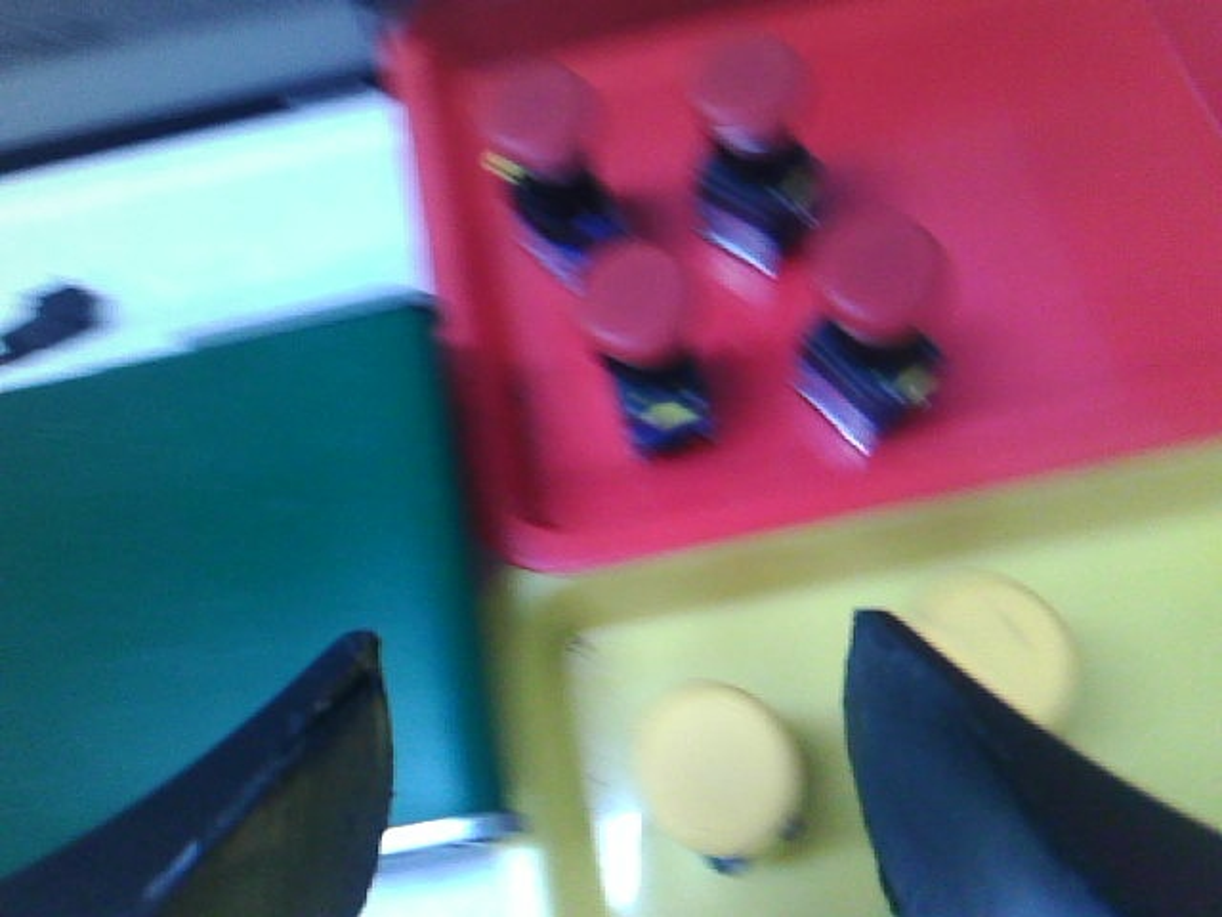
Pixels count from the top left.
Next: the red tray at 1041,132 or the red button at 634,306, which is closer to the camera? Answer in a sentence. The red button is closest.
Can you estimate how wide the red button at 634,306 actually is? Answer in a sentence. My estimate is 3.1 centimetres.
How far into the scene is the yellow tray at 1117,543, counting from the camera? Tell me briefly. Roughly 30.9 centimetres from the viewpoint.
